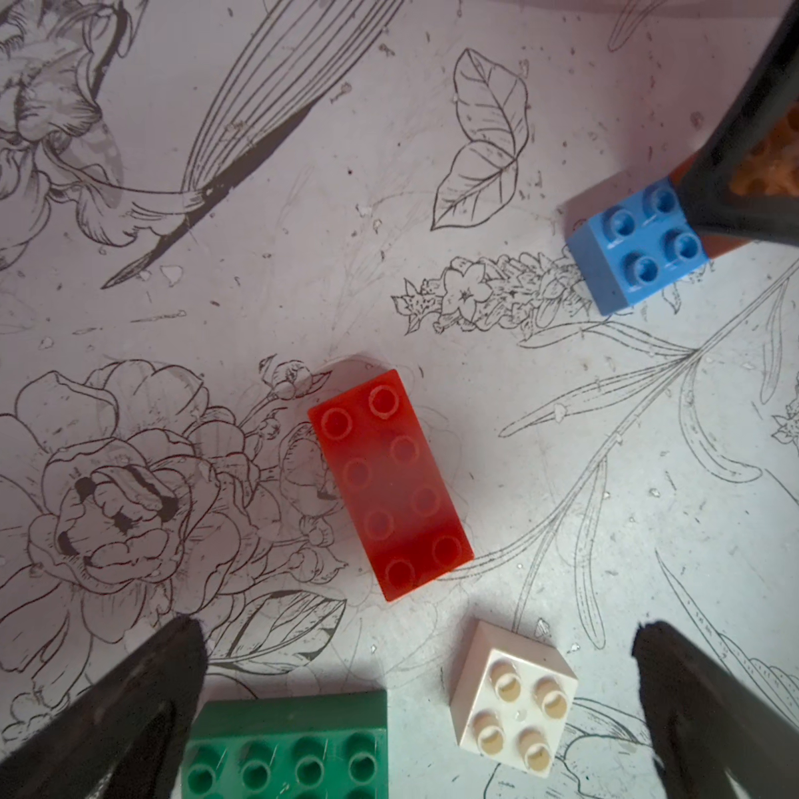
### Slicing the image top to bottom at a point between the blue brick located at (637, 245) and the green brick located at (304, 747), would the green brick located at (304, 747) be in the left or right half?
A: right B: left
B: left

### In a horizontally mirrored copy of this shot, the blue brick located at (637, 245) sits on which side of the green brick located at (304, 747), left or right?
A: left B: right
A: left

